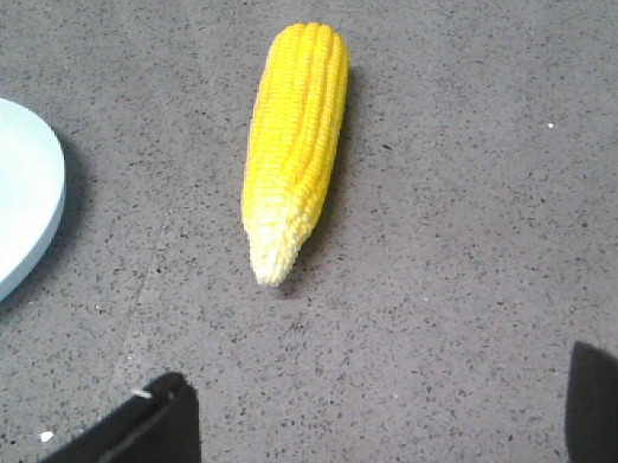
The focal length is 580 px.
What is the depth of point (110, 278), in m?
0.309
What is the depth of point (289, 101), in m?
0.322
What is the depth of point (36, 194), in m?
0.333
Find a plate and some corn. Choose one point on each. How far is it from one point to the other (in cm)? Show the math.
Plate: at (32, 172), depth ≈ 34.3 cm
Corn: at (298, 109), depth ≈ 31.9 cm
Offset across the image ≈ 16.1 cm
Depth offset = 34.3 - 31.9 = 2.4 cm
Total distance = √(offset across the image² + depth offset²) = √(16.1² + 2.4²) = 16.3 cm
